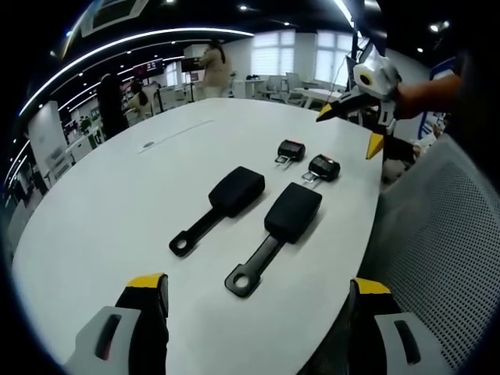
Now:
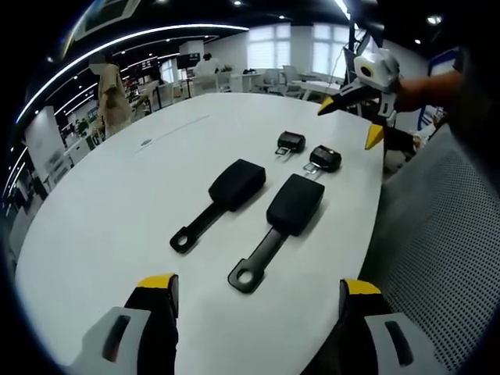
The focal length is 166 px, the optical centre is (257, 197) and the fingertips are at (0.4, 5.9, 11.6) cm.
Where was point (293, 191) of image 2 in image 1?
[291, 199]
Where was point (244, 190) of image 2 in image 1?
[244, 196]
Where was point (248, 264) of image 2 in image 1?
[244, 269]
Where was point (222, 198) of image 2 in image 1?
[221, 203]
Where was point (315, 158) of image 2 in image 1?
[314, 167]
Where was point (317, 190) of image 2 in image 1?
[315, 199]
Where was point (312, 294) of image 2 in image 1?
[307, 300]
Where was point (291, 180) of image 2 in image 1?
[289, 189]
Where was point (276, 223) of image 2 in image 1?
[274, 230]
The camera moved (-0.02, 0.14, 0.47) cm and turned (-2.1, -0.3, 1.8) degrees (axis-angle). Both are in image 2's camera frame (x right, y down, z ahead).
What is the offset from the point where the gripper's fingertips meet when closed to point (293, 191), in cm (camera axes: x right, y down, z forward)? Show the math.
Match in image 1: (291, 199)
Lens distortion: small
Corrected for the turn = (291, 199) rotated by (2.1, 0.3, -1.8) degrees = (292, 192)
Shift in x = 292 − 293 = -1 px, too small to triangulate
Depth ≈ 19.8 cm
Right of the camera = (x − centre x) × depth / focal length = (293 − 257) × 19.8 / 166 = 4.3 cm
Down from the camera = (y − centre y) × depth / focal length = (191 − 197) × 19.8 / 166 = -0.7 cm
Offset = (right, down, depth) − fingertips = (4.3, -0.7, 19.8) − (0.4, 5.9, 11.6) = (3.9, -6.6, 8.2) cm
Between the fingers? no
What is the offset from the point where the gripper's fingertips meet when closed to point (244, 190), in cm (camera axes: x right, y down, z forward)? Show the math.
Match in image 1: (244, 196)
Lens distortion: small
Corrected for the turn = (244, 196) rotated by (2.1, 0.3, -1.8) degrees = (245, 190)
Shift in x = 245 − 244 = 1 px, too small to triangulate
Depth ≈ 21.7 cm
Right of the camera = (x − centre x) × depth / focal length = (244 − 257) × 21.7 / 166 = -1.7 cm
Down from the camera = (y − centre y) × depth / focal length = (190 − 197) × 21.7 / 166 = -0.9 cm
Offset = (right, down, depth) − fingertips = (-1.7, -0.9, 21.7) − (0.4, 5.9, 11.6) = (-2.1, -6.8, 10.1) cm
Between the fingers? no
